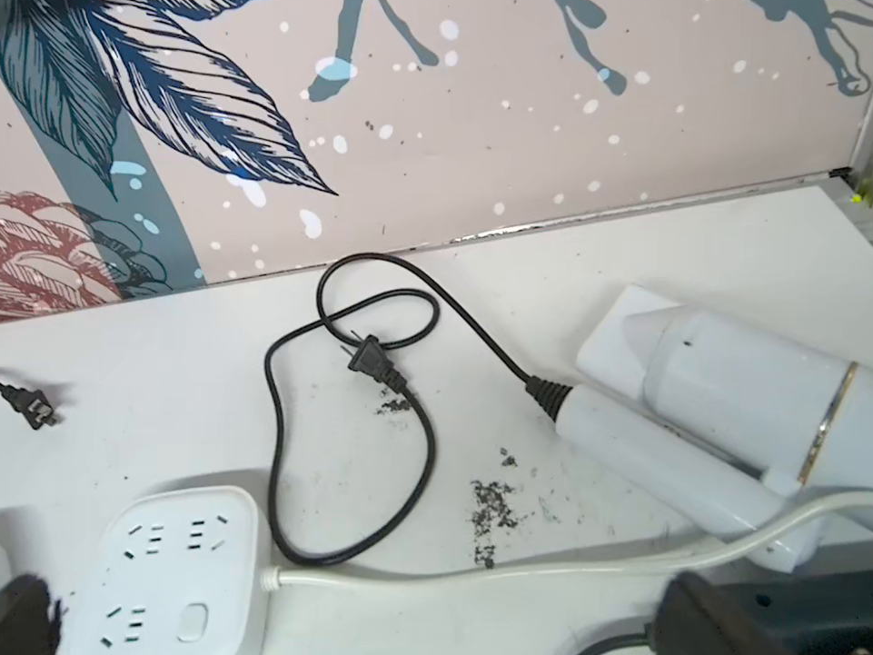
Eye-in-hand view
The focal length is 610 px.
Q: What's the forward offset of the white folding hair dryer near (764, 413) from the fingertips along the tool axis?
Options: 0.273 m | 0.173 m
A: 0.173 m
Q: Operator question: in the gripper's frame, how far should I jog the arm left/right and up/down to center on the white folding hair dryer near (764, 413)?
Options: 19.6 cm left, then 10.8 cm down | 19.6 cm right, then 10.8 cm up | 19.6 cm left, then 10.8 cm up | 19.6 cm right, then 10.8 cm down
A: 19.6 cm right, then 10.8 cm down
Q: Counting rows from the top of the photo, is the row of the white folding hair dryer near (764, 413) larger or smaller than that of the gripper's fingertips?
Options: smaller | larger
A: smaller
